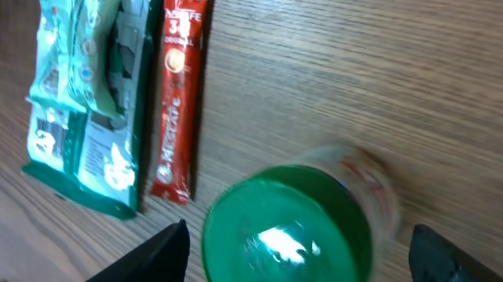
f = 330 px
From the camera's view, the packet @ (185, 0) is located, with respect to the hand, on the left.
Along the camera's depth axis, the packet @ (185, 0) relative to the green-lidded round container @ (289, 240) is farther.
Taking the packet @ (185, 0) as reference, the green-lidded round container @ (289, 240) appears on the right side in the photo.
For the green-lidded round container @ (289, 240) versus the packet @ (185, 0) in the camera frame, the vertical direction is down.
